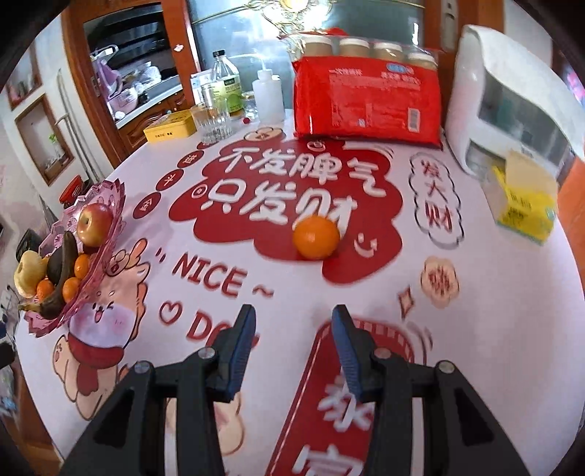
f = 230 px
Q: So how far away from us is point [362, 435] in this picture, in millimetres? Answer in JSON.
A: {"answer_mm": 128}
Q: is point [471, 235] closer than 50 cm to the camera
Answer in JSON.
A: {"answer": true}
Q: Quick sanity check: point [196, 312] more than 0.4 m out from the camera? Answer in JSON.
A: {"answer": false}
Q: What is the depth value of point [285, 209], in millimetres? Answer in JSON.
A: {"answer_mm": 274}
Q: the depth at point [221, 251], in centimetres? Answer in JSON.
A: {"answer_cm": 24.5}
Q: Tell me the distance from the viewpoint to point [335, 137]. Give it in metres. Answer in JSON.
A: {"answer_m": 0.378}
